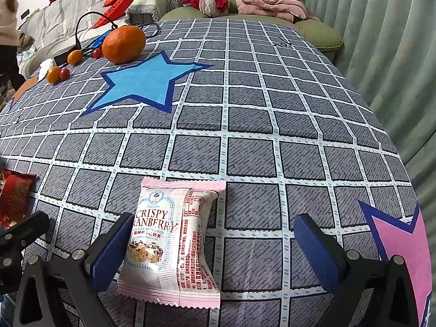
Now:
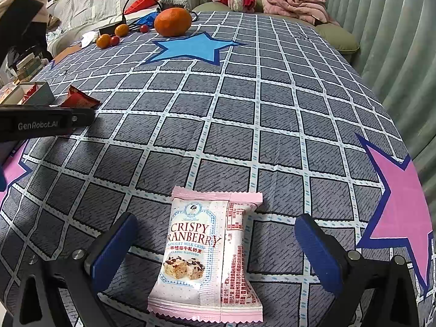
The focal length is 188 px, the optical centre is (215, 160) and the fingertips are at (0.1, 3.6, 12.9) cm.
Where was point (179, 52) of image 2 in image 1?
[125, 90]
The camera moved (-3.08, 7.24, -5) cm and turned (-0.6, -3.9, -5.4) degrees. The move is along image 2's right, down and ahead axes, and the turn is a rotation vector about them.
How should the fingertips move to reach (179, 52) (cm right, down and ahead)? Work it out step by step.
Match in image 1: (125, 90)
Lens distortion: too large to triangulate
Depth ≈ 25.6 cm
Right of the camera ≈ -5.7 cm
Down from the camera ≈ -17.1 cm
From the fingertips = (right, down, depth) − fingertips = (-5.7, -17.1, 25.6) − (0.1, 3.6, 12.9) = (-5.8, -20.7, 12.7) cm
Would closing now pinch that exact spot? no
